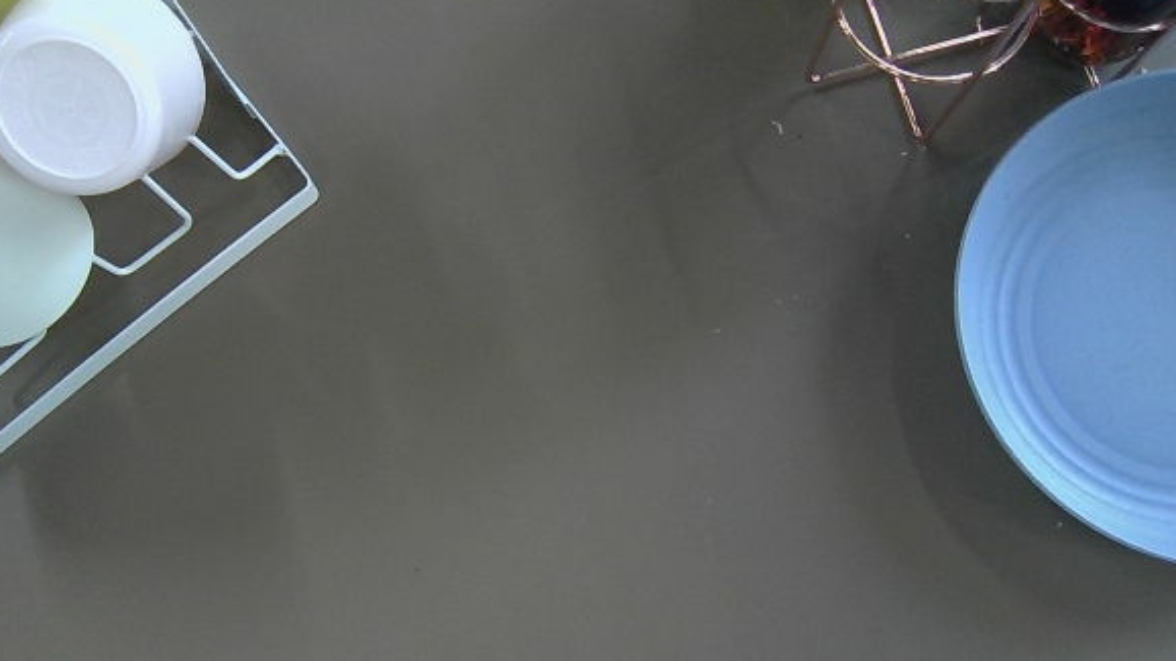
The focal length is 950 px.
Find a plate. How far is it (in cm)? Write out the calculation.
Position in the image: (1065, 279)
Edge pixels: (1066, 102), (1066, 509)
Span in the image = 509 − 102 = 407 px
Physical span ≈ 18.3 cm
Distance = focal length × physical span / span in the image = 950 × 18.3 / 407 = 42.7 cm
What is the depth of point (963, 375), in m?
0.438
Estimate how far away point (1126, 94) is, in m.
0.425
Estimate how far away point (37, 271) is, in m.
0.360
